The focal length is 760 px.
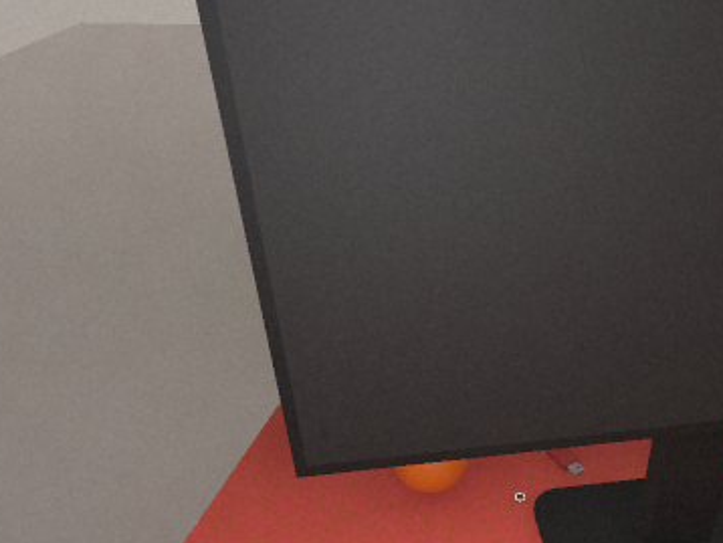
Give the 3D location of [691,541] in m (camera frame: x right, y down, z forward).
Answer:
(0.279, 0.228, 0.608)

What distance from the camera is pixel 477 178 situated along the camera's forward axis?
41.9 cm

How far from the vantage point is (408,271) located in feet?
1.467

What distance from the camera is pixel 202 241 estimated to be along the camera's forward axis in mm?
2914

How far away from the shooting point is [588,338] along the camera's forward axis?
479 mm

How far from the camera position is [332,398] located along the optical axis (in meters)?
0.494

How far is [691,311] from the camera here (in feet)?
1.552

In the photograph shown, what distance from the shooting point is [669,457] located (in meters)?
0.554

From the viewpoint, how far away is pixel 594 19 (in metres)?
0.380

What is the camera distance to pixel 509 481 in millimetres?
702

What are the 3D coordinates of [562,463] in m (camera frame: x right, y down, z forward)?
(0.193, 0.183, 0.703)
